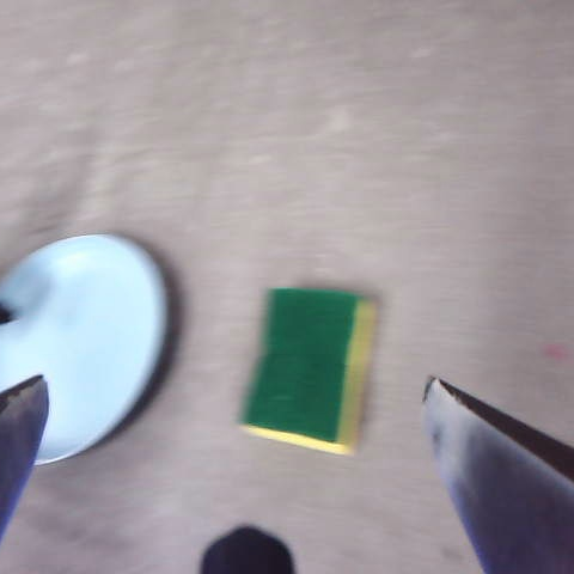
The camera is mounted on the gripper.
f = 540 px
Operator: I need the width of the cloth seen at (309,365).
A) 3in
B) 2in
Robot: A) 3in
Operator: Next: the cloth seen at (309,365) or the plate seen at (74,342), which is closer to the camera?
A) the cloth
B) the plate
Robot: A) the cloth
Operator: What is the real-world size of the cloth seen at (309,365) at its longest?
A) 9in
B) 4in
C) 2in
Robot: B) 4in
